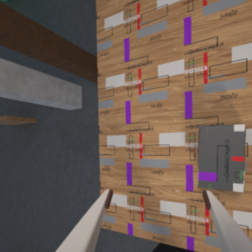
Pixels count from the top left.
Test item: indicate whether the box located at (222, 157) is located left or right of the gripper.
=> right
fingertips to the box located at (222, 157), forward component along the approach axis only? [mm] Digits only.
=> 184
